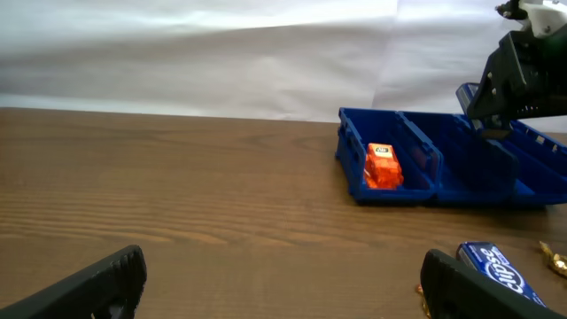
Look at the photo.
Query: Tool tip moves 10 centimetres along its heading. Still short of the orange pack afterwards? Return a boolean.
Result: True
Query: What direction, left or right, puts the gripper in line with the orange pack?
Result: Right
